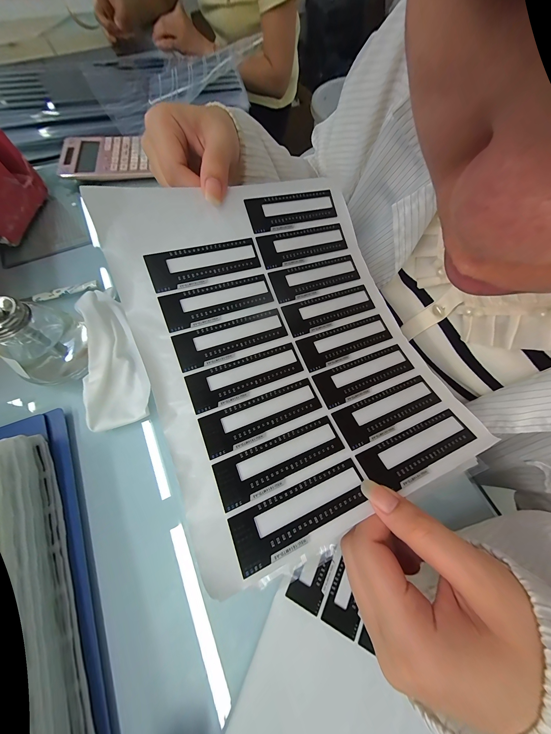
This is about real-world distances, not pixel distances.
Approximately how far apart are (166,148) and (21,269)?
313 millimetres

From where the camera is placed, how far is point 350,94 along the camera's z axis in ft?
0.76

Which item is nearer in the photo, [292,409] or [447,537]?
[447,537]

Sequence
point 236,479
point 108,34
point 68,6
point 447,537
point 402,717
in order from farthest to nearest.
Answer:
1. point 68,6
2. point 108,34
3. point 402,717
4. point 236,479
5. point 447,537

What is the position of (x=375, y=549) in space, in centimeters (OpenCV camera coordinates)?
(5.3, 9.8, 12.7)

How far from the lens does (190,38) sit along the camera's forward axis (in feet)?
1.94

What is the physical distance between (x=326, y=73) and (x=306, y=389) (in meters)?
2.32

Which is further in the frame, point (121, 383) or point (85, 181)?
point (85, 181)

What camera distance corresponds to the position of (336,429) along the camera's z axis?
172mm

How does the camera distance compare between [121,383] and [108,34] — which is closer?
[121,383]

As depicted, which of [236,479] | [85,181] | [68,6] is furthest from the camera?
[68,6]

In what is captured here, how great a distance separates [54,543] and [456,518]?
1.175 feet

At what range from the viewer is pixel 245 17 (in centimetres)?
59.2

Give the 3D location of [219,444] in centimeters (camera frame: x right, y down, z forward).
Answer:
(-3.8, 5.3, 16.1)

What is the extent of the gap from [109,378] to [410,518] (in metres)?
0.29

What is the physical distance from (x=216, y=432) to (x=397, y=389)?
0.14 m

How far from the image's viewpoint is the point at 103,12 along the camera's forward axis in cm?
54.3

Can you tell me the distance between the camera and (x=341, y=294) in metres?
0.22

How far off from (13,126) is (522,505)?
0.90 meters

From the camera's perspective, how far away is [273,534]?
0.448ft

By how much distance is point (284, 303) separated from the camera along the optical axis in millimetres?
204

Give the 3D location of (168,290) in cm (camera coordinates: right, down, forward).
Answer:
(-8.2, -5.9, 18.3)

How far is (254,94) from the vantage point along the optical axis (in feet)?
2.18
